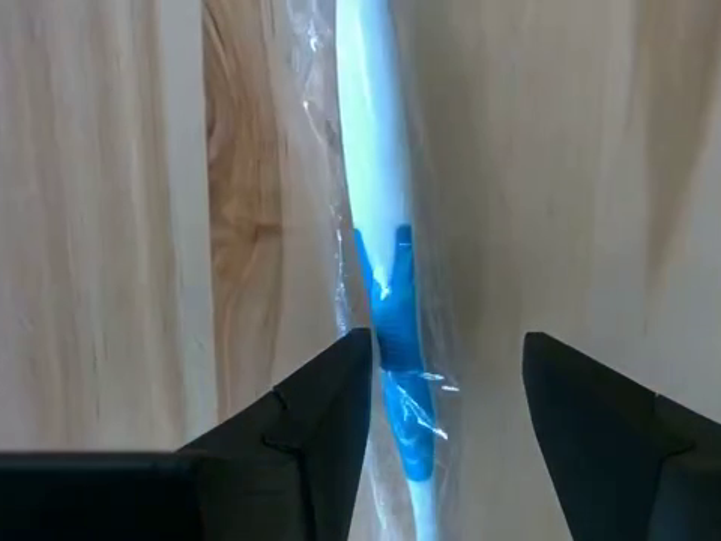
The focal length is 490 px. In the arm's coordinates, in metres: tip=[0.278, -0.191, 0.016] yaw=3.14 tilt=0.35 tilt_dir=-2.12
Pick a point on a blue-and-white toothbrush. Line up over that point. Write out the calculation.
Blue-and-white toothbrush: at (371, 90)
Where the gripper would land: (434, 348)
Error right in the picture ≈ -0.017 m
Error up in the picture ≈ 0.057 m
Picture right, in the arm's axes = (cos(yaw), sin(yaw)) = (cos(3.14), sin(3.14)) = (-1.000, 0.002)
Picture up, in the arm's axes = (-sin(yaw), cos(yaw)) = (-0.002, -1.000)
Move = error right × picture right + error up × picture up = -0.017 × (-1.000, 0.002) + 0.057 × (-0.002, -1.000) = (0.017, -0.057) m
Goal = tip + move = (0.278, -0.191) + (0.017, -0.057) = (0.295, -0.248) m
Distance to move = √(0.017² + (-0.057)²) = 0.059 m
Lined up before moving (within 0.02 m)? 0.059 ≥ 0.02, so no
